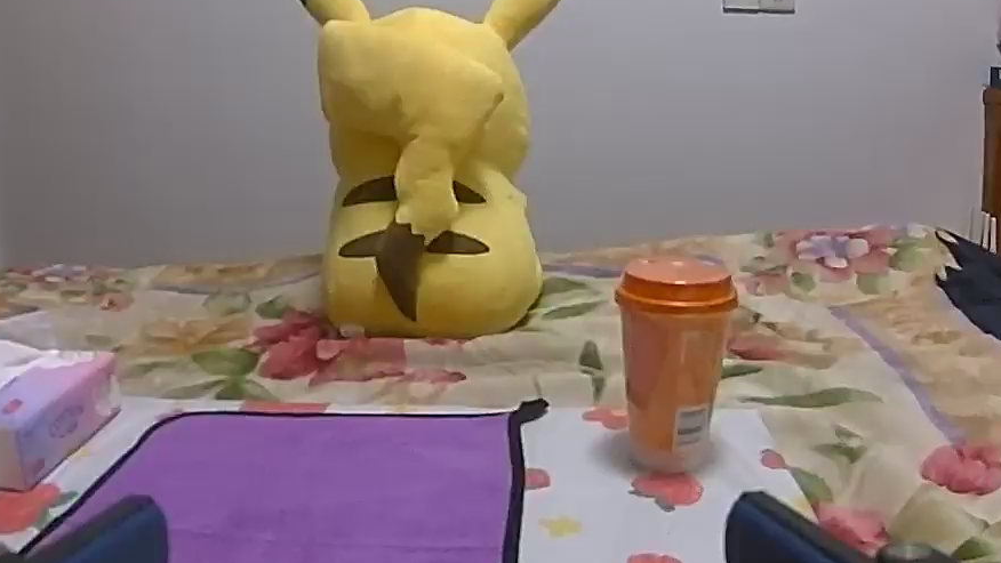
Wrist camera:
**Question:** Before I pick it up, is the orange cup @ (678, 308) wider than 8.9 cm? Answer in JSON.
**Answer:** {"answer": false}

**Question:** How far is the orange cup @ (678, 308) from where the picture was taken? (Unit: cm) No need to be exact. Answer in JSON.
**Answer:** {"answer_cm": 52}

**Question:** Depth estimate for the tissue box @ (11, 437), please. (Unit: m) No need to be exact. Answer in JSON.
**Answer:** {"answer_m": 0.53}

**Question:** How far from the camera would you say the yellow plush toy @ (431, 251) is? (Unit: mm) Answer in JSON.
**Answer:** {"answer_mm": 868}

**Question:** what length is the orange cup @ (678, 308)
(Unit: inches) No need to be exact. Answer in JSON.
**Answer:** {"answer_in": 6}

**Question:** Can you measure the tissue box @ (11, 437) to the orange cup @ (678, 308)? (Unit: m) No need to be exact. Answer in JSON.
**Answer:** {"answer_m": 0.46}

